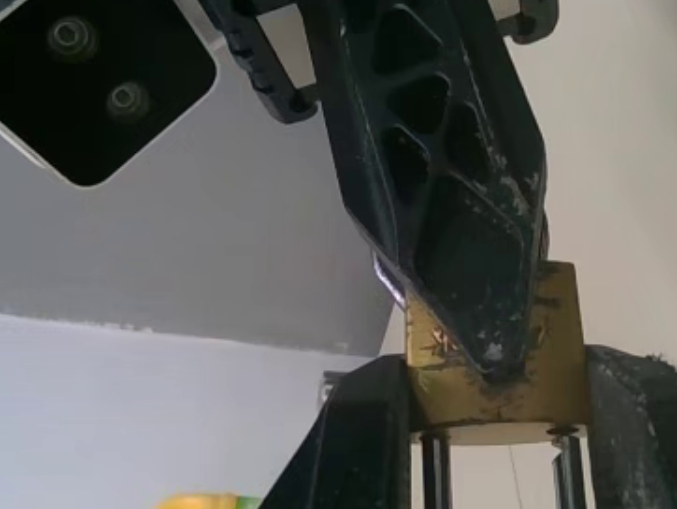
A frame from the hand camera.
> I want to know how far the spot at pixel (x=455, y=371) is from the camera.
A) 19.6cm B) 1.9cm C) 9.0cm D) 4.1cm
C
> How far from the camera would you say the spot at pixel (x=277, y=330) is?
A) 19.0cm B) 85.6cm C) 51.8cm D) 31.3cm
B
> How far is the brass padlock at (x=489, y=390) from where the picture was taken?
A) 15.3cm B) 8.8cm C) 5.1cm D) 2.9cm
B
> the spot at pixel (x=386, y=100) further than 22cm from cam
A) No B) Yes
A
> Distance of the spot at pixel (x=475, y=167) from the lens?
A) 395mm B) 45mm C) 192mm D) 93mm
D
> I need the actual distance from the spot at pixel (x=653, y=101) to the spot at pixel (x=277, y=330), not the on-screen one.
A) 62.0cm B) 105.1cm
A
